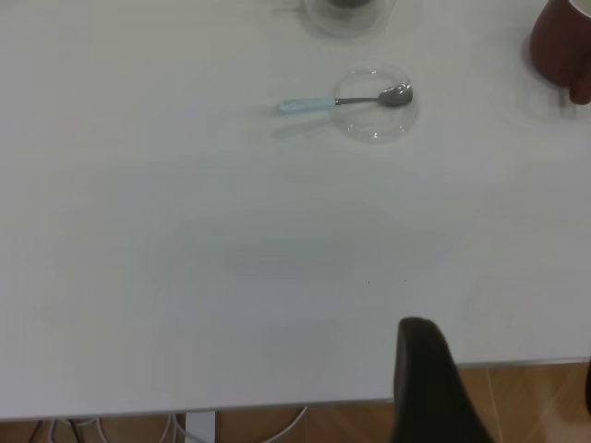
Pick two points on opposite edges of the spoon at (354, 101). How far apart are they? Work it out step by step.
True span ≈ 13.2 cm
Edge pixels: (279, 112), (412, 93)
Span in the image = √((412 - 279)² + (112 - 93)²) = 134 px
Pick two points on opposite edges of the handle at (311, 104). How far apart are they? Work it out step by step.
True span ≈ 5.7 cm
Edge pixels: (277, 108), (334, 103)
Span in the image = √((334 - 277)² + (108 - 103)²) = 57 px
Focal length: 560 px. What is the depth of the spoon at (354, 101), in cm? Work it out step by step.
Depth = focal length · true span / span in the image = 560 · 13.2 / 134 = 55.2 cm
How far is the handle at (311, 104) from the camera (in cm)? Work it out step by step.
Depth = focal length · true span / span in the image = 560 · 5.7 / 57 = 56.0 cm
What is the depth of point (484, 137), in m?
0.547
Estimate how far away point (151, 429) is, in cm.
123.1
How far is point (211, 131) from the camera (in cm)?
55.0
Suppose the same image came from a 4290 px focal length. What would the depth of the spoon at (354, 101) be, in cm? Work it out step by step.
Depth = focal length · true span / span in the image = 4290 · 13.2 / 134 = 422.6 cm
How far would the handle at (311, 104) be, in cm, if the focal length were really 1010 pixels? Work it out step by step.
Depth = focal length · true span / span in the image = 1010 · 5.7 / 57 = 101.0 cm
